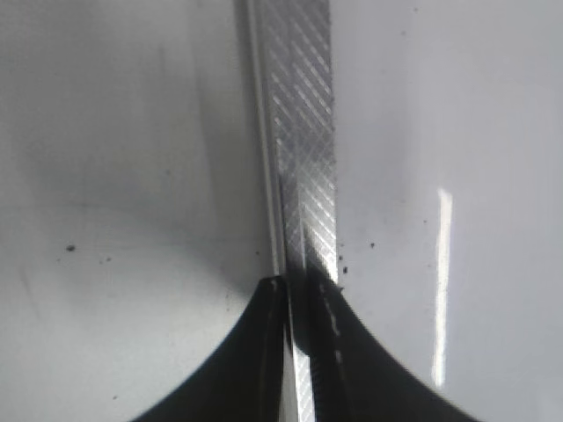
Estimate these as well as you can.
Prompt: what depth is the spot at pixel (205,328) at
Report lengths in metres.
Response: 0.122 m

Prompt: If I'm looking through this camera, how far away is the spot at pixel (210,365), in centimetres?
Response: 7.8 cm

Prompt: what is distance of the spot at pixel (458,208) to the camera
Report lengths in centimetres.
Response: 12.7 cm

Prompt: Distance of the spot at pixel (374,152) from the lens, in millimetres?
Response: 116 mm

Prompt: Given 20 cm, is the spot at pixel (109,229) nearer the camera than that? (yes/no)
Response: Yes

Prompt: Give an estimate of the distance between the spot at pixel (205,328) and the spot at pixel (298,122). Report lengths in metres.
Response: 0.063 m

